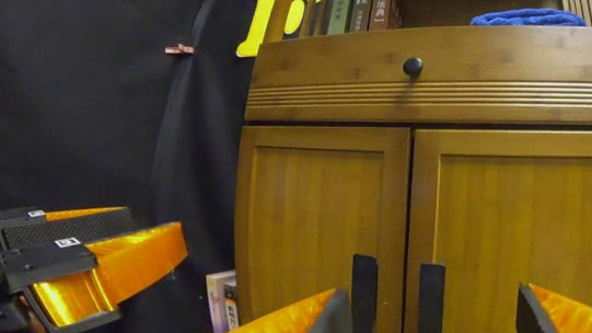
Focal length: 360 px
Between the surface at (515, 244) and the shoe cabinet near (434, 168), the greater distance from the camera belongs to the shoe cabinet near (434, 168).
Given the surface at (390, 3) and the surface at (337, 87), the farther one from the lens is the surface at (390, 3).
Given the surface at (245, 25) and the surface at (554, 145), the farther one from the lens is the surface at (245, 25).
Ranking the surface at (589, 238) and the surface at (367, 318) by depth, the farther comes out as the surface at (367, 318).
